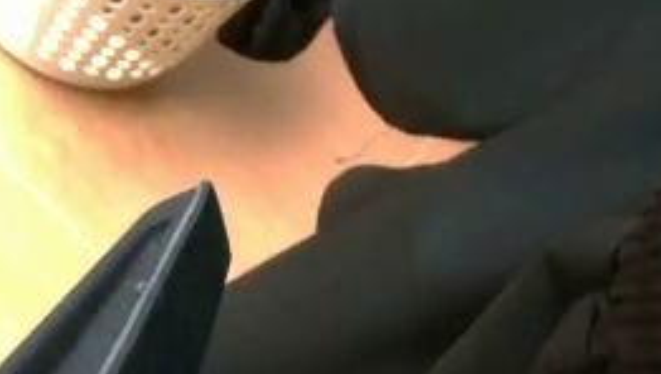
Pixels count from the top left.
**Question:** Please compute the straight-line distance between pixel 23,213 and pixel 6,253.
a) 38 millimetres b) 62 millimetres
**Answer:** b) 62 millimetres

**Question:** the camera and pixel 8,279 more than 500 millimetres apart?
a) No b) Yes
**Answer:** b) Yes

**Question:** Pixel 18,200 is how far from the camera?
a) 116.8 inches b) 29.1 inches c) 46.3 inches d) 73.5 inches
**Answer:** c) 46.3 inches

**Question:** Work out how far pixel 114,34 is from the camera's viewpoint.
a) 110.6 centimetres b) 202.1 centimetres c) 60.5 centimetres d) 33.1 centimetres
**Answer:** a) 110.6 centimetres

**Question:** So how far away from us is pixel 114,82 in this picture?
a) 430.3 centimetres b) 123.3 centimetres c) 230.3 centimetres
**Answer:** b) 123.3 centimetres

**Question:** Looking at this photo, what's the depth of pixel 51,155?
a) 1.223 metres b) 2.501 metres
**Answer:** a) 1.223 metres

